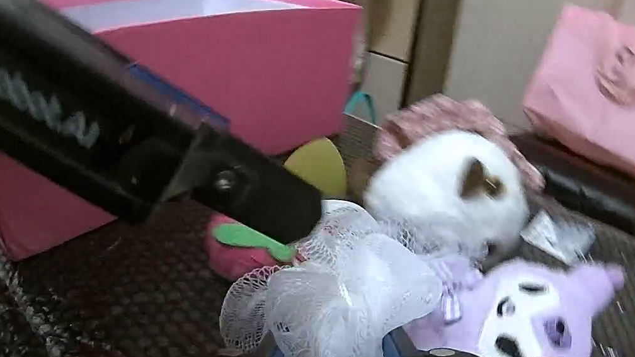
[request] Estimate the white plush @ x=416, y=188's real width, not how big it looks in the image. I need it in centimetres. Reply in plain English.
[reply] Width-wise, the white plush @ x=416, y=188 comes in at 7.7 cm.
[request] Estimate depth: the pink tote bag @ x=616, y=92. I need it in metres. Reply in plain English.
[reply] The distance from the camera to the pink tote bag @ x=616, y=92 is 0.709 m.
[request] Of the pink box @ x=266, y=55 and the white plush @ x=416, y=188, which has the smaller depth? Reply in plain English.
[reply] Comparing the pink box @ x=266, y=55 with the white plush @ x=416, y=188, the nearer to the camera is the white plush.
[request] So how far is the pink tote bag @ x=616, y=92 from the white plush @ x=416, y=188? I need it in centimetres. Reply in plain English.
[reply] In the real scene, the pink tote bag @ x=616, y=92 and the white plush @ x=416, y=188 are separated by 71.3 cm, point to point.
